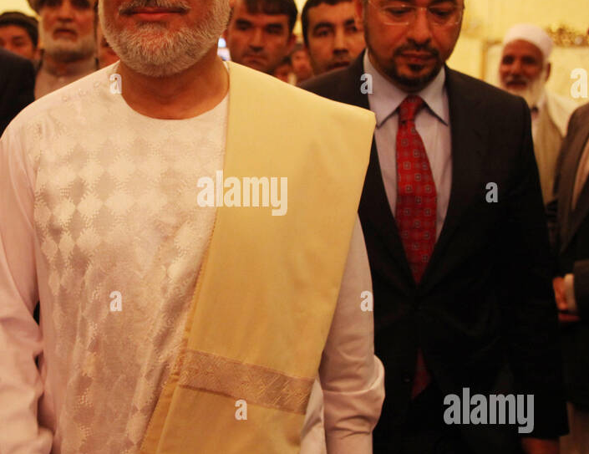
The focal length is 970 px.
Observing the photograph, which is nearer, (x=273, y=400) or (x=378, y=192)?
(x=273, y=400)

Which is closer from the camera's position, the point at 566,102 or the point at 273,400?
the point at 273,400

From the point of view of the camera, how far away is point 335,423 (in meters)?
1.94

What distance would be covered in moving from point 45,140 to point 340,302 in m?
0.64

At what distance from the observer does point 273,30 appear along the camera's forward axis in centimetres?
394

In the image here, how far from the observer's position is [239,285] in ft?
5.56

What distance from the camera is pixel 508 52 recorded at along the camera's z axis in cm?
512

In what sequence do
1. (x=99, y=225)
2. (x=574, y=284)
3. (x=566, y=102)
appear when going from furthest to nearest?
1. (x=566, y=102)
2. (x=574, y=284)
3. (x=99, y=225)

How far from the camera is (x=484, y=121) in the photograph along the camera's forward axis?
2.50m

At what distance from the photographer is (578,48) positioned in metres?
8.86

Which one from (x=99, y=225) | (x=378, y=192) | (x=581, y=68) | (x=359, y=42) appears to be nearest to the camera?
(x=99, y=225)

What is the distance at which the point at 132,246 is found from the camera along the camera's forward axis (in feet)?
5.53

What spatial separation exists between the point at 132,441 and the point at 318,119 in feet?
2.29

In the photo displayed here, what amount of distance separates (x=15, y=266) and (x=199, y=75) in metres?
0.49

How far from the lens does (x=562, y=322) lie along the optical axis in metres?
3.16

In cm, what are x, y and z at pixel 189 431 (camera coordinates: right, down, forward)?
(-18, 35, 167)

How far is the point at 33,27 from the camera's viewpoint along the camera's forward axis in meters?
4.89

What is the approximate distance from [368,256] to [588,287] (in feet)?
3.22

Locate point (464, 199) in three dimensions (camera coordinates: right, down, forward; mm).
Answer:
(415, -67, 2388)

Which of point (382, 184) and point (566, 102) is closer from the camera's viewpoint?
point (382, 184)

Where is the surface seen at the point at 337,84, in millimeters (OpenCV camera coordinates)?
(110, -370, 2535)

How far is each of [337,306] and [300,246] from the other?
186 millimetres

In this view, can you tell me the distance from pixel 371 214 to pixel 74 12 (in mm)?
2039
